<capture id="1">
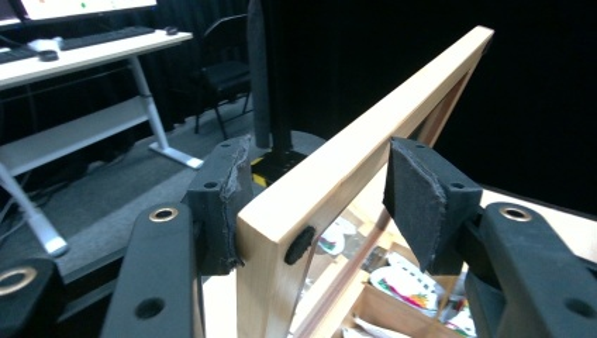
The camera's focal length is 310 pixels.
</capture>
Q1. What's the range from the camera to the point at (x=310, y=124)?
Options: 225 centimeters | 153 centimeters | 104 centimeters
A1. 153 centimeters

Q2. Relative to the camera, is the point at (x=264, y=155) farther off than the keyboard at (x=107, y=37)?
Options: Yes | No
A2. Yes

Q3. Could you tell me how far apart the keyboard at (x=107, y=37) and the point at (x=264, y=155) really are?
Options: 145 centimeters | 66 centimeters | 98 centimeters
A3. 98 centimeters

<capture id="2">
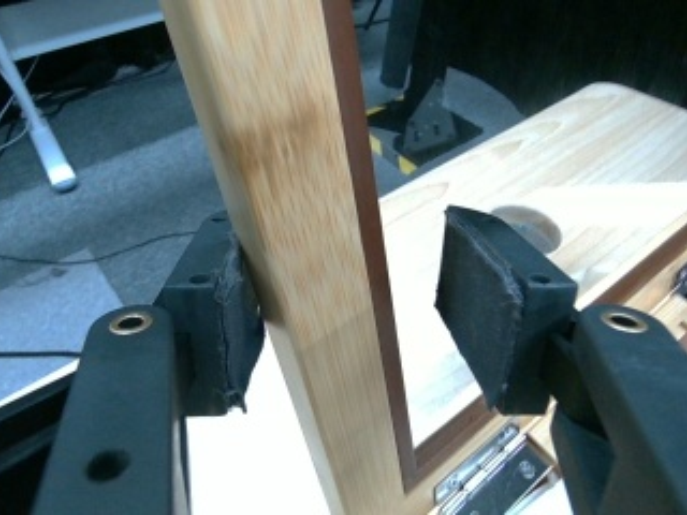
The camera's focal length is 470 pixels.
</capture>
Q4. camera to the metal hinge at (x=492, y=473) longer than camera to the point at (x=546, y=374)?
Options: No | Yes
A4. Yes

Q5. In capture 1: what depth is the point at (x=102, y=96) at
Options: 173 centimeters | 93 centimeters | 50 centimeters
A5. 173 centimeters

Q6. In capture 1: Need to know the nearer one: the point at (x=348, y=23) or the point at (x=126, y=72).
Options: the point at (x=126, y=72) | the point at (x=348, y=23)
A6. the point at (x=348, y=23)

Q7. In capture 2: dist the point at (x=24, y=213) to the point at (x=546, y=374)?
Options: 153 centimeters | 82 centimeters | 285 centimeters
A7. 153 centimeters

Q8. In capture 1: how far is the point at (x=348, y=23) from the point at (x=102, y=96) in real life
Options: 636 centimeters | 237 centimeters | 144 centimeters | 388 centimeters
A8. 144 centimeters

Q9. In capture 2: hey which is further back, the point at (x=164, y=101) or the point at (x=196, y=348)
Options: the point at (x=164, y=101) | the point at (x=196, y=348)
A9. the point at (x=164, y=101)

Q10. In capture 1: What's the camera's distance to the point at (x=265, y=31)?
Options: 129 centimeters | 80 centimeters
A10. 129 centimeters

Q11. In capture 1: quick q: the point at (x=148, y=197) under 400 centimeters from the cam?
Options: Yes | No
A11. Yes

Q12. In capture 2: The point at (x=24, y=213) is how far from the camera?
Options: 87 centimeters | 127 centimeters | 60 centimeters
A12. 127 centimeters

